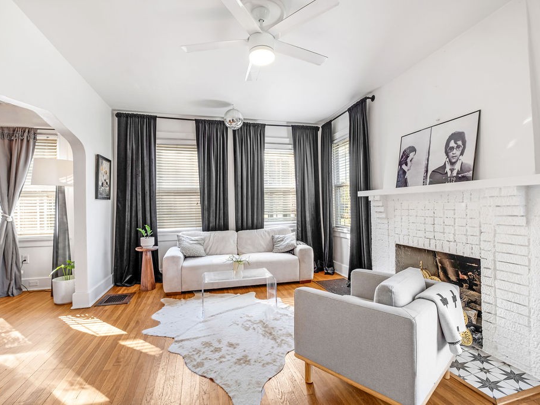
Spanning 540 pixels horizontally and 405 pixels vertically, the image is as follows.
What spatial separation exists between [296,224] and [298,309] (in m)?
3.19

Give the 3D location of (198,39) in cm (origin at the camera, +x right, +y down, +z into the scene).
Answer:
(-66, -149, 258)

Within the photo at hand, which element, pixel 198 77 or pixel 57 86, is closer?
pixel 57 86

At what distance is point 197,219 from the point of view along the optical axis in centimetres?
481

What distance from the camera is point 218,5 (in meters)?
2.11

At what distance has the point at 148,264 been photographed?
405 centimetres

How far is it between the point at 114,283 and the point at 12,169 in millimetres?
2102

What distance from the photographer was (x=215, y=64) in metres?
2.97

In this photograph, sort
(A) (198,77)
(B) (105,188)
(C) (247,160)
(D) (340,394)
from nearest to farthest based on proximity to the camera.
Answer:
1. (D) (340,394)
2. (A) (198,77)
3. (B) (105,188)
4. (C) (247,160)

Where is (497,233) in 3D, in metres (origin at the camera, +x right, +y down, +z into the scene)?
(1.76, 0.24, 2.16)

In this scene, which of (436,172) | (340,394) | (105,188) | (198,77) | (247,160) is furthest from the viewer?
(247,160)

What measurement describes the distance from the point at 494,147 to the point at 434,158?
0.54 meters

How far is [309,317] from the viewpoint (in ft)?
5.89

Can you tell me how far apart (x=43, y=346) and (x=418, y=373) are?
2947 millimetres

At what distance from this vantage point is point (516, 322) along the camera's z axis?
2032mm

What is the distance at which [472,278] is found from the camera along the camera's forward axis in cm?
241

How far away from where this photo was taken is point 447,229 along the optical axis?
103 inches

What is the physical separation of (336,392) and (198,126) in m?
4.11

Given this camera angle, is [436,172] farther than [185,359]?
Yes

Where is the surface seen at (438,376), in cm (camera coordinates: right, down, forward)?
(97, 101, 162)

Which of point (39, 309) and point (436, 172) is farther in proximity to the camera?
point (39, 309)

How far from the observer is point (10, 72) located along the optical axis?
2098 millimetres

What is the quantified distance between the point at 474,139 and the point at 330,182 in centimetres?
253
